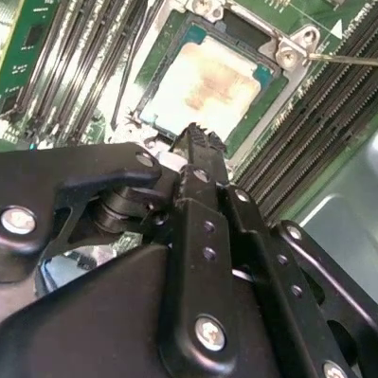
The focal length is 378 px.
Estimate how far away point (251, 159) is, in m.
0.21
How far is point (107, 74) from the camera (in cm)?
18.1
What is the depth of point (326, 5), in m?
0.17
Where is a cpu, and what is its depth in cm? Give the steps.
Position in the image: (208, 87)
Opposite edges: (165, 71), (241, 118)
Size in the image = √((241 − 165)² + (118 − 71)²) = 89 px
Actual size ≈ 4.3 cm
Distance from the camera = focal length × actual size ÷ size in the image = 378 × 4.3 ÷ 89 = 18.3 cm
